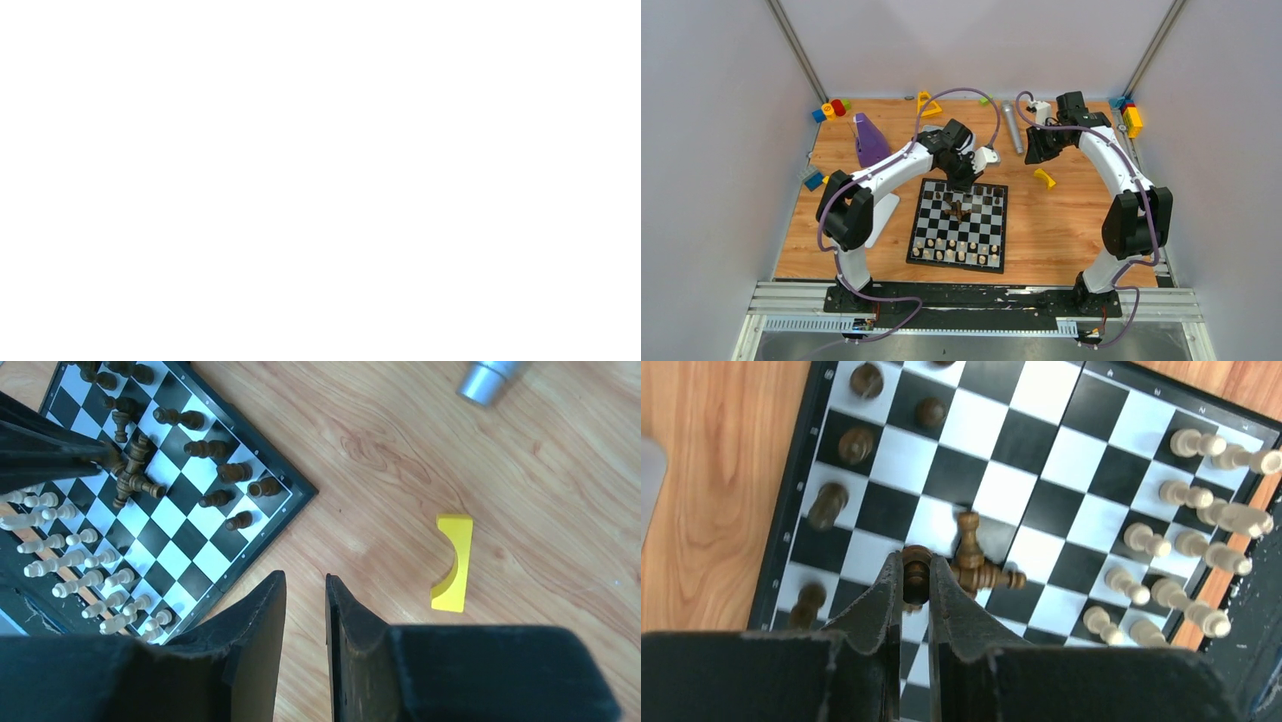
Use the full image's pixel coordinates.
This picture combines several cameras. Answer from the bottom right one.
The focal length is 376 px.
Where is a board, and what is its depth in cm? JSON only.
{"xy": [1054, 449], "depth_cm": 22.0}
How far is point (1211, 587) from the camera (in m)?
0.27
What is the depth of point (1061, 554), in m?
0.24
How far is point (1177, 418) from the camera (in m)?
0.22
